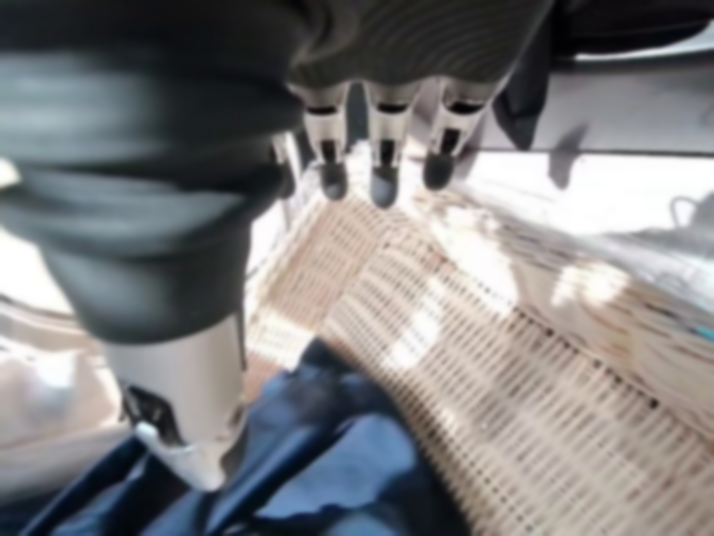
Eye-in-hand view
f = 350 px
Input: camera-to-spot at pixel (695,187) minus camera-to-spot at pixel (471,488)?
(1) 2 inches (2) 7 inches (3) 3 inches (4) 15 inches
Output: 2
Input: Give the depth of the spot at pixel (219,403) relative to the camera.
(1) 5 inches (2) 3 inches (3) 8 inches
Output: 2
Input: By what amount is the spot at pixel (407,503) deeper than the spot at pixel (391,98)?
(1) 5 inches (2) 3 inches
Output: 2
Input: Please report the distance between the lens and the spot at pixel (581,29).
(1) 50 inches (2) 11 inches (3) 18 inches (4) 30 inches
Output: 2
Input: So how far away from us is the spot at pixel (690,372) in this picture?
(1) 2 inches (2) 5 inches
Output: 2
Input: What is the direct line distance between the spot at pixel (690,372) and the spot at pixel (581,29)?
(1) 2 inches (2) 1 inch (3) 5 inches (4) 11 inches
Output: 4
